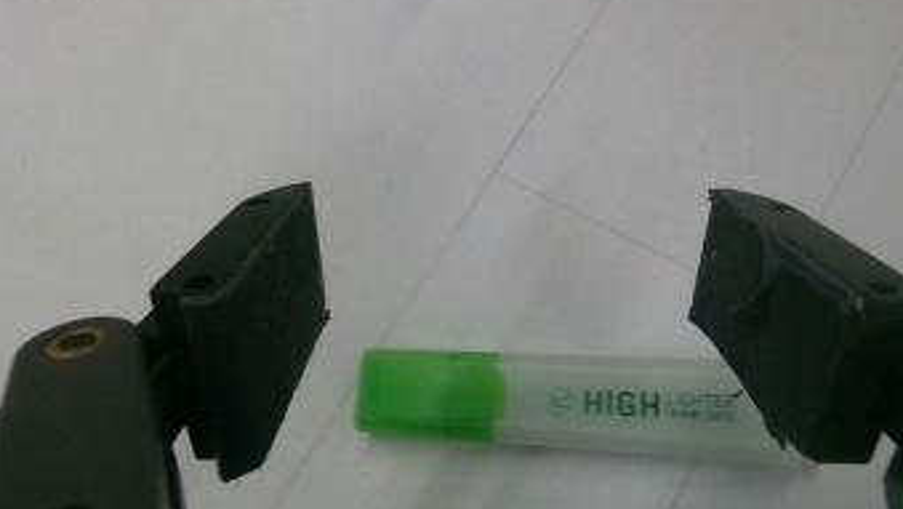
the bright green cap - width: 0.9 inches.
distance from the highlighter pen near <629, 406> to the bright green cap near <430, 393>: 2.1 inches.
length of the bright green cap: 1.6 inches.
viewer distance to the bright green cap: 6.2 inches.
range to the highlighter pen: 5.7 inches.
